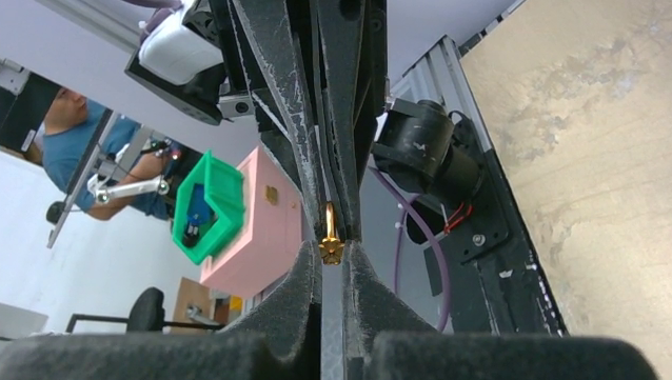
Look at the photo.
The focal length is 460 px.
The distance between the lens and the spot at (x=347, y=13) is 0.160 metres.
The camera sees the spot at (x=605, y=125) at a depth of 0.455 metres.
The spot at (x=270, y=200) sits 0.823 metres from the camera.
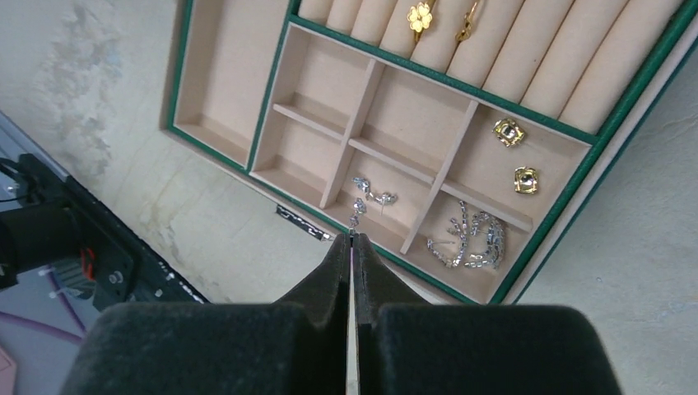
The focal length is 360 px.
The distance between the lens and the spot at (x=590, y=171) is 0.135 metres.
The camera sees the spot at (x=193, y=54) at a depth of 0.207 metres.
The spot at (x=552, y=278) sits 0.204 metres from the camera.
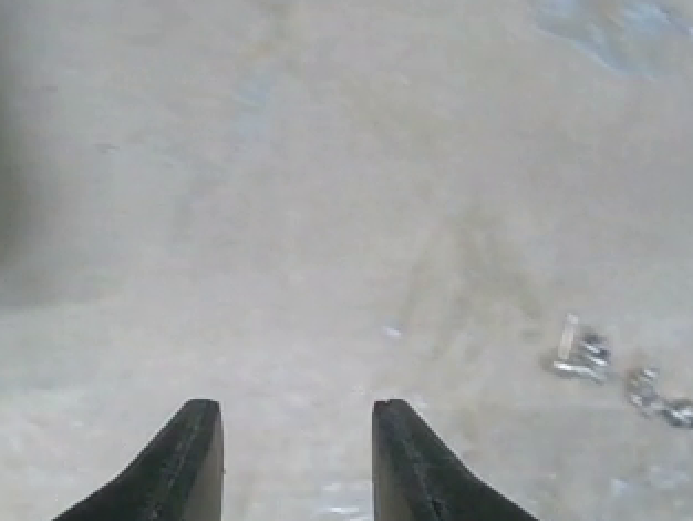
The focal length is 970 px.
The distance between the lens and the spot at (x=530, y=142) is 0.224 metres.
The camera sees the spot at (x=3, y=205) at a depth of 0.228 metres.
The spot at (x=344, y=80) sits 0.222 metres from the camera.
